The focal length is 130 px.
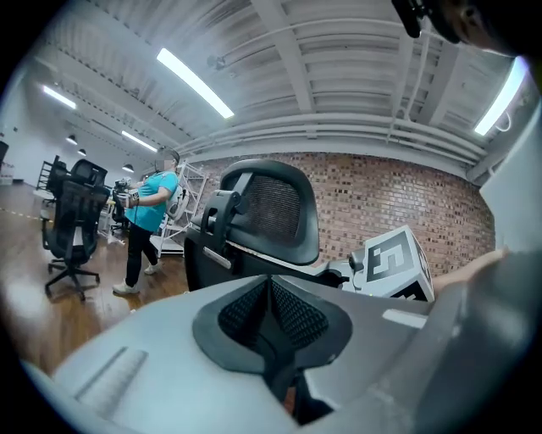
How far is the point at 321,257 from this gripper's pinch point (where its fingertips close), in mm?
1574

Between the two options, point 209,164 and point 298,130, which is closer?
point 298,130

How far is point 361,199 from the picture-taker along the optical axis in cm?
142.9

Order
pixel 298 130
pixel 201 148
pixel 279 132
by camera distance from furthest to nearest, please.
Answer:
pixel 201 148
pixel 279 132
pixel 298 130

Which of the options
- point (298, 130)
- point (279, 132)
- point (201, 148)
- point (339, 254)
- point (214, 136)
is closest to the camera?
point (339, 254)

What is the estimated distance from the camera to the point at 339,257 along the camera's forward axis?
139.2cm

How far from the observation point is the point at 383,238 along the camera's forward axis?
12.9 cm

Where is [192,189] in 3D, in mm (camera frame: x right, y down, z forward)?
(-1967, -620, 2879)

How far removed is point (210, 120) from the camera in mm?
2316

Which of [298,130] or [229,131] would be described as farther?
[229,131]

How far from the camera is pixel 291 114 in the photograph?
185.5cm

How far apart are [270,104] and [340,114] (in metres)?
1.169

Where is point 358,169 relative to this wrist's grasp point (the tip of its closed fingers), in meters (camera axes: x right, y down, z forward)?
(1.202, -0.678, 1.405)

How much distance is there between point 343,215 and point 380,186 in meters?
0.664

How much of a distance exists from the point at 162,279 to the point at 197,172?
2220 mm

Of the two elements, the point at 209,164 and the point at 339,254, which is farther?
the point at 209,164

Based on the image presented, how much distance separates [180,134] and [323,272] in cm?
430.0

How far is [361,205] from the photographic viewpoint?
1.415 m

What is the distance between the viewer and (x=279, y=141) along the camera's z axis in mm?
2156

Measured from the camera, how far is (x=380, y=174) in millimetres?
1374

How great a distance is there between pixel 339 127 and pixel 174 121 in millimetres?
3715

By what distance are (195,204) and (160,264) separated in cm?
145.1

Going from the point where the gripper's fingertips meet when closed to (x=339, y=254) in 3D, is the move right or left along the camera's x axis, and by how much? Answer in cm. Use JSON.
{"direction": "right", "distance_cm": 81.2}

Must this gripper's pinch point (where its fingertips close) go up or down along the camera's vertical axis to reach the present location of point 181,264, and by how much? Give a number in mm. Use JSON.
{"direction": "down", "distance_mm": 921}

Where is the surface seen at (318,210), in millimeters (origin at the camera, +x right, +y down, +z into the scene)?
(617, -47, 1628)

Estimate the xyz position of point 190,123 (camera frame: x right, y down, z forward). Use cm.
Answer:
(-196.3, -222.7, 242.9)

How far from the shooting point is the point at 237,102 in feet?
5.810
